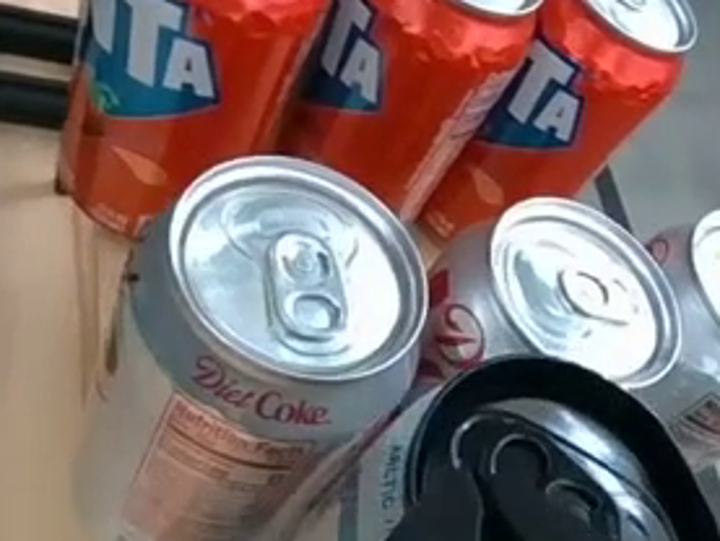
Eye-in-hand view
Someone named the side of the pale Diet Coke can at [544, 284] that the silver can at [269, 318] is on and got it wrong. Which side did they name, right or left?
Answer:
right
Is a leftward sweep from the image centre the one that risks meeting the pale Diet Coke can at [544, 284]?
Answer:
no
